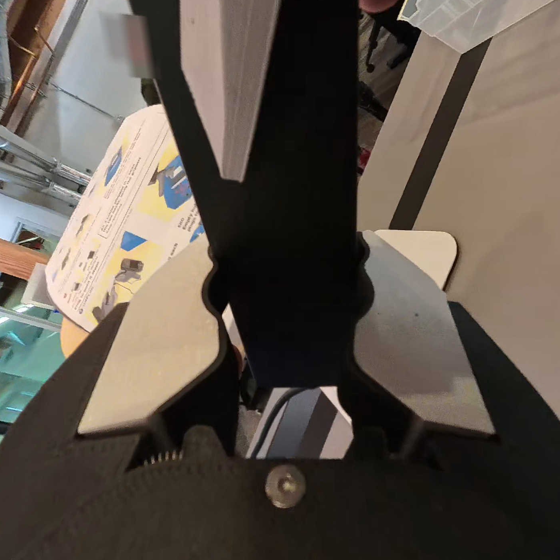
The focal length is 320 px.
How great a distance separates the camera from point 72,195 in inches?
148.34

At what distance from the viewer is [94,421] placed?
0.064 metres

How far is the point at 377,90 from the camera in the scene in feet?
8.354

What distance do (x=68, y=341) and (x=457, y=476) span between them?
419mm

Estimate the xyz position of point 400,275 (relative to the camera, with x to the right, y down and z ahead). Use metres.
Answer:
(0.037, -0.002, 0.099)

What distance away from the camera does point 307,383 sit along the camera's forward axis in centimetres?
14.2

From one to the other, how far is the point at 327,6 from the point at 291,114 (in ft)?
0.070

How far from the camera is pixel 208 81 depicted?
0.062 meters

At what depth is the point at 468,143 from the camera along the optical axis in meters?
0.345

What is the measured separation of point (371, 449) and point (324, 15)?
0.272 ft

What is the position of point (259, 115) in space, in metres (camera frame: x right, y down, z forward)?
(-0.005, -0.040, 0.075)

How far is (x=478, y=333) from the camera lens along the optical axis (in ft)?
0.260

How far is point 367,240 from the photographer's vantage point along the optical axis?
0.378 feet

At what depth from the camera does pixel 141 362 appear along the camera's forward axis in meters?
0.075

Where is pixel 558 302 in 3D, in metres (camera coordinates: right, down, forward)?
(0.191, 0.014, 0.217)
